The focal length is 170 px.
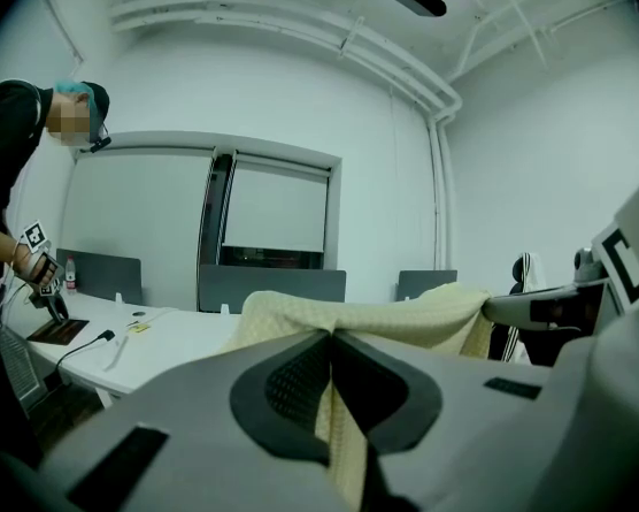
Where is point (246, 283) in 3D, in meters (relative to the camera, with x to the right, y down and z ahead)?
(-0.369, 0.141, 0.848)

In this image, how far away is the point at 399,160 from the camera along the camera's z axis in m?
1.27

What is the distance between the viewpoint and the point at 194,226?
3.026ft

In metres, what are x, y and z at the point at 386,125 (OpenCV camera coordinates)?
(0.579, -1.139, 1.226)

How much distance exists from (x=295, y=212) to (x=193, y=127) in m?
0.86

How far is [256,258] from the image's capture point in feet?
3.70

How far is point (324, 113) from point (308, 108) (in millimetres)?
123

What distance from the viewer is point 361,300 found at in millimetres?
1161

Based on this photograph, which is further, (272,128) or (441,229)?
(441,229)

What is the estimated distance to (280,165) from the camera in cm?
111.0

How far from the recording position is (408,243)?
130.6cm

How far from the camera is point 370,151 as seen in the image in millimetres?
1167

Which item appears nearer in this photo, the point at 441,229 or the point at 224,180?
the point at 224,180

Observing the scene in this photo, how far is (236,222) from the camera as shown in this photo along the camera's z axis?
1.05m

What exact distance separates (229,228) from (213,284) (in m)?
0.40

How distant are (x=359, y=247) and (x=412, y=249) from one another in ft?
1.73

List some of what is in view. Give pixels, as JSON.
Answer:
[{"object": "cloth", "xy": [347, 458]}]

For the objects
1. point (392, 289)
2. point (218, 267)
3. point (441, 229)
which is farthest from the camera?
point (441, 229)
